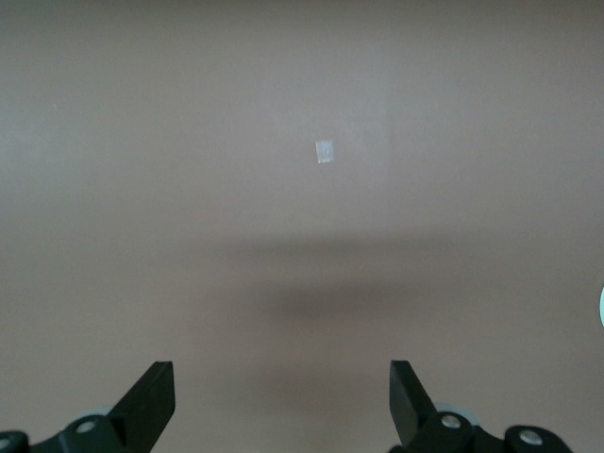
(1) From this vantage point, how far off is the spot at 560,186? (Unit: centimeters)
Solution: 51.1cm.
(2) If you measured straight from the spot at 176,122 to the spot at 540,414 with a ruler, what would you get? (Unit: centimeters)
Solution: 72.1cm.
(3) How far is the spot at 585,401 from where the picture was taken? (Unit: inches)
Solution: 22.0in.
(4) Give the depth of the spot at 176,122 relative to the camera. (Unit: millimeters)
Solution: 547mm.
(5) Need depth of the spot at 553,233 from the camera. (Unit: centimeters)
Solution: 52.3cm.
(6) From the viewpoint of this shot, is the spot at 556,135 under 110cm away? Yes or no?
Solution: Yes.
